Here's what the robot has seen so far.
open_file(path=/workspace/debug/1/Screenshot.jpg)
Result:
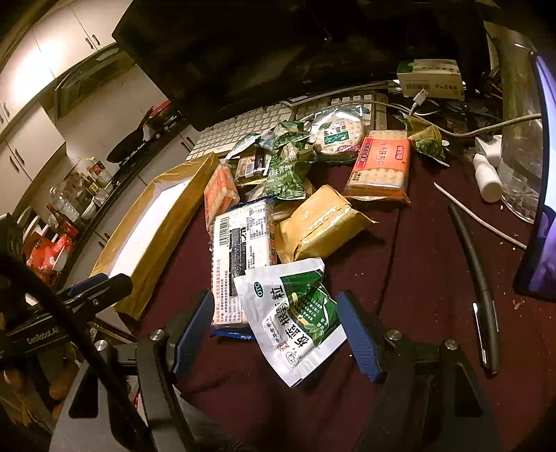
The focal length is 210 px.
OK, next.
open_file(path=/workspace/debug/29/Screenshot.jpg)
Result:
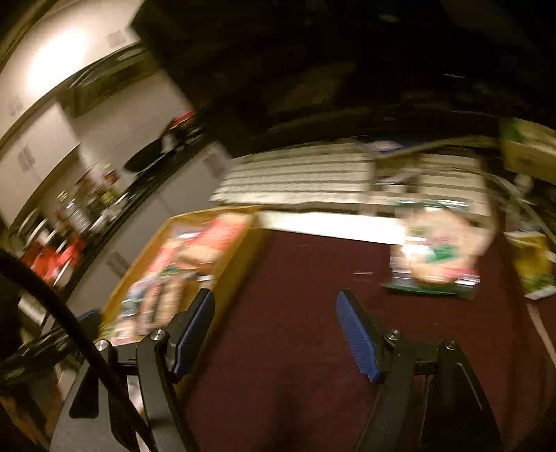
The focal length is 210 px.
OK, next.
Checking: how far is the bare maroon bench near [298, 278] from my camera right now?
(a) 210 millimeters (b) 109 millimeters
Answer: (a) 210 millimeters
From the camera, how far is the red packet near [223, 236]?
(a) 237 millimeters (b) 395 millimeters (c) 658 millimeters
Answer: (a) 237 millimeters
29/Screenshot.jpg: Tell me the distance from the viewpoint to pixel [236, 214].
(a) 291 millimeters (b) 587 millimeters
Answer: (a) 291 millimeters
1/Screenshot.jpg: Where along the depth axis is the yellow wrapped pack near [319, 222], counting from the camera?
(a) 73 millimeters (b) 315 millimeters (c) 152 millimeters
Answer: (c) 152 millimeters
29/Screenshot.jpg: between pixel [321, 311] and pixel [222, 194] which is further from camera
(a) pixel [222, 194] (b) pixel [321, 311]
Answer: (a) pixel [222, 194]
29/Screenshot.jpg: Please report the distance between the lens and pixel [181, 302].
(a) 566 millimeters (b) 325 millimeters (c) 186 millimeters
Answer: (c) 186 millimeters
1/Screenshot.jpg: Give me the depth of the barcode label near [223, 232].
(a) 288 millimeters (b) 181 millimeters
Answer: (b) 181 millimeters
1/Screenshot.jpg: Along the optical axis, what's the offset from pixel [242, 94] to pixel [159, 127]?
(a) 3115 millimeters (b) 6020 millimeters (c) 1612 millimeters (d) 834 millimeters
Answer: (d) 834 millimeters
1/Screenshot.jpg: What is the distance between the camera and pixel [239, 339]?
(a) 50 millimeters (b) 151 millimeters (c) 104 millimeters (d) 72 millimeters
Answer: (b) 151 millimeters
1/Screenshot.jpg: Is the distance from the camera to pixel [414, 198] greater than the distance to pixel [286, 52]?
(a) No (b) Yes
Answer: (a) No
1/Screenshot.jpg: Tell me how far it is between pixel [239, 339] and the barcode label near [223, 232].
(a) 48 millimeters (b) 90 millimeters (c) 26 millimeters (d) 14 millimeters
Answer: (b) 90 millimeters
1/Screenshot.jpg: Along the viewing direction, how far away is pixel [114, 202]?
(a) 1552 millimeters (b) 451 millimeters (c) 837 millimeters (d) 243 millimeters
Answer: (c) 837 millimeters
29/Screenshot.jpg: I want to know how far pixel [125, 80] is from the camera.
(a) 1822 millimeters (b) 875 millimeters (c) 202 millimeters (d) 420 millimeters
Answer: (b) 875 millimeters
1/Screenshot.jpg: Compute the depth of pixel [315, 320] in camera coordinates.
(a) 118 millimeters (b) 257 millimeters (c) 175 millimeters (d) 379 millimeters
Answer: (a) 118 millimeters
